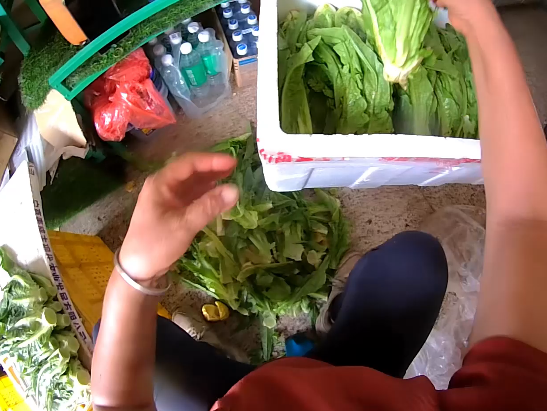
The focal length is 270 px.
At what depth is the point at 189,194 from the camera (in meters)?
0.268

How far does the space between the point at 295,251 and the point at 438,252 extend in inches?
15.38

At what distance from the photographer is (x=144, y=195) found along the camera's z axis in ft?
0.701

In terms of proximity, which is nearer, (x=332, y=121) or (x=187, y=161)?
(x=187, y=161)

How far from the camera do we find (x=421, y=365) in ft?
2.030

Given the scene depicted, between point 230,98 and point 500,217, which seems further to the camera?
point 230,98

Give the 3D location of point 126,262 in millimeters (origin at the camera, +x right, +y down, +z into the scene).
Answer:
(-127, 48, 205)

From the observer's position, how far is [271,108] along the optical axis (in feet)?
1.096

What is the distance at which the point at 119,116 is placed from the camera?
22.93 inches

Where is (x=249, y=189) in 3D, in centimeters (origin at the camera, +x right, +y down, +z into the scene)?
(-6.3, -4.1, 70.1)

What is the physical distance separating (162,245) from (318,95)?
0.386 m

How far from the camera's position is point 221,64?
0.724 m

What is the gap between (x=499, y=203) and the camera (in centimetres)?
20.4

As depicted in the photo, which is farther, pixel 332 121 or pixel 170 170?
pixel 332 121

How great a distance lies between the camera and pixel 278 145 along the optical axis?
1.083ft

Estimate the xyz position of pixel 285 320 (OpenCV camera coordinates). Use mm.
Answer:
(28, 326, 727)

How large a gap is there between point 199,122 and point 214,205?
27.03 inches

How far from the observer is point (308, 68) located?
1.486ft

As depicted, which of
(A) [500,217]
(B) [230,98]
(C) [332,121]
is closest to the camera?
(A) [500,217]

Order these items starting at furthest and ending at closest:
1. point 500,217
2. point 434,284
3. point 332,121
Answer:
1. point 332,121
2. point 434,284
3. point 500,217

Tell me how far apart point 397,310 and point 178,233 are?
1.028ft

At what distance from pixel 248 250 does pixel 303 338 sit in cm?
30.6

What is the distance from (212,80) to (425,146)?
2.413ft
